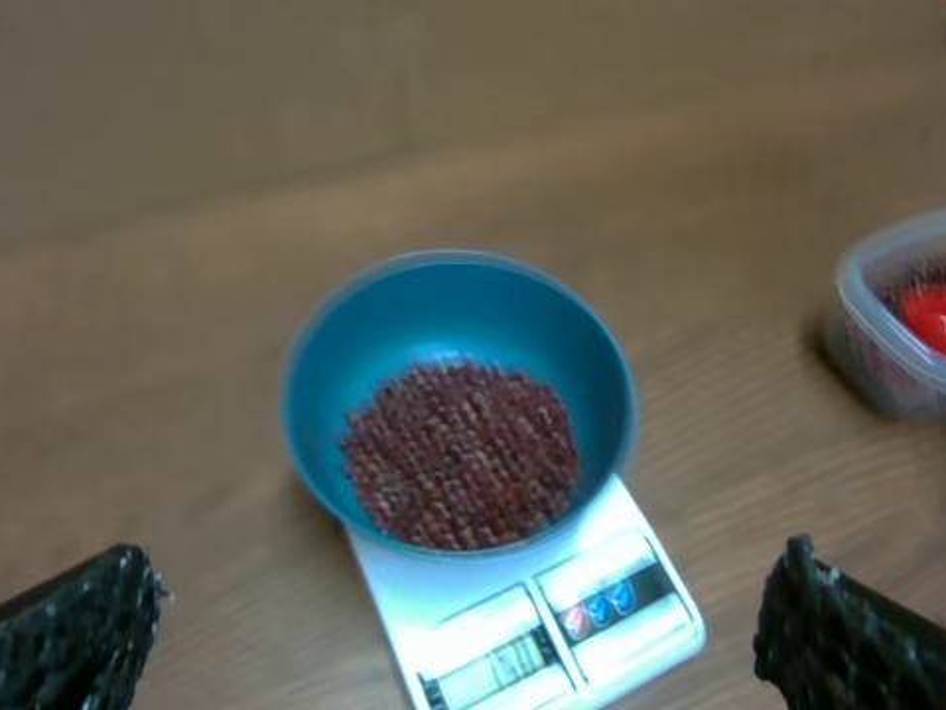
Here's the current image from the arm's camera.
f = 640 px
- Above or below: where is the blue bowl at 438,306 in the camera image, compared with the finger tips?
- above
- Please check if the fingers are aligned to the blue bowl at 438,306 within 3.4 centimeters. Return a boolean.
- false
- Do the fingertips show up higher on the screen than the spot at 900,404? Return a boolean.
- false
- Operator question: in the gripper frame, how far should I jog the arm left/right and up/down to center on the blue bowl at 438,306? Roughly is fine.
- left 2 centimeters and down 6 centimeters
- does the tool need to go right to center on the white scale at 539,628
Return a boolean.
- true
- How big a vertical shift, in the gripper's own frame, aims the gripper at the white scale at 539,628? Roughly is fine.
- down 20 centimeters
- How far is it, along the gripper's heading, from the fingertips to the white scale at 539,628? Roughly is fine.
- around 16 centimeters
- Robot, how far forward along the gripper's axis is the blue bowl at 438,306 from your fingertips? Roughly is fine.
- around 28 centimeters
